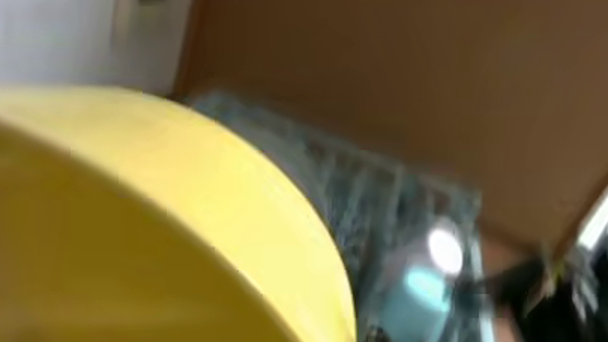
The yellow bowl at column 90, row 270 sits 143 millimeters from the camera.
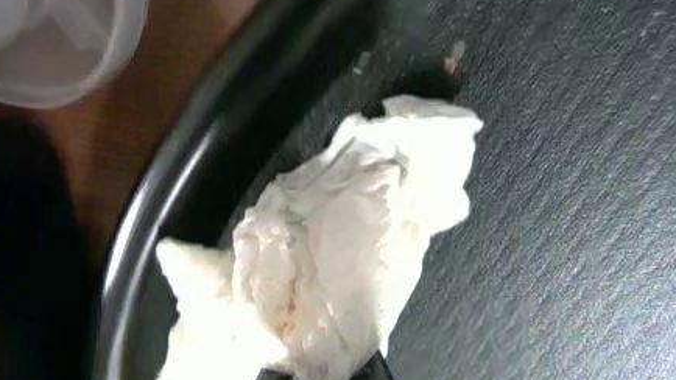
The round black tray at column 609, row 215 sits 95 millimeters from the camera.
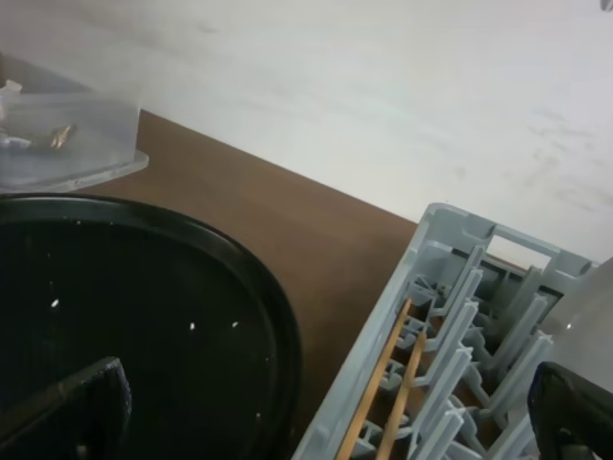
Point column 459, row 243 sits 436 millimeters from the camera.
